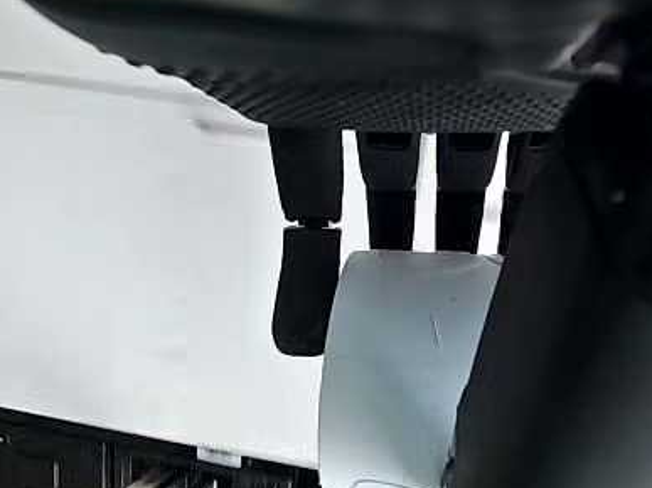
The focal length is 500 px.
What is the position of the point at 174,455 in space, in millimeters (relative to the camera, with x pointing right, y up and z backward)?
(-197, -282, -702)

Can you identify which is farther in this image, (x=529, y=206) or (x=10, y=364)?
(x=10, y=364)

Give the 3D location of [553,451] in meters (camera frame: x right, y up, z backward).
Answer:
(0.022, -0.021, -0.046)

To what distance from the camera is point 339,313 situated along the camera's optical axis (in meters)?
0.127

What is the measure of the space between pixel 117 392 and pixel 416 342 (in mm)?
687

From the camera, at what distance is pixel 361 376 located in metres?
0.118

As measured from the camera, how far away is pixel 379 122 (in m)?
0.099

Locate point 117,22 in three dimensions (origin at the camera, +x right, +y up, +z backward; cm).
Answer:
(-2.0, 2.1, -5.5)

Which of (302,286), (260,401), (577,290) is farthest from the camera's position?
(260,401)

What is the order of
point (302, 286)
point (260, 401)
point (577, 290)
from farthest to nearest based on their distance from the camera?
point (260, 401) > point (302, 286) > point (577, 290)

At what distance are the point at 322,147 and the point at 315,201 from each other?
1.8cm

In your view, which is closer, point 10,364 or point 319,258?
point 319,258

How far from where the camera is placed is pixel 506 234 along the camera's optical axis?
142 millimetres

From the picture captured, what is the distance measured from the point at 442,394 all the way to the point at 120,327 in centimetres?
65.2

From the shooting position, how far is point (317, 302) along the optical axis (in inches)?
5.53

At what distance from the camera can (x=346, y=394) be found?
0.117 meters

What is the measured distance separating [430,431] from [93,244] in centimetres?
65.3

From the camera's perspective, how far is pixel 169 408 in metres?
0.695

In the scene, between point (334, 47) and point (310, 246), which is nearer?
point (334, 47)

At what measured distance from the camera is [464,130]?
0.096m

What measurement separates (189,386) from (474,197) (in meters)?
0.614

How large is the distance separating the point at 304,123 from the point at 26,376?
78.8cm

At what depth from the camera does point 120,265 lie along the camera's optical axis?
67.7cm
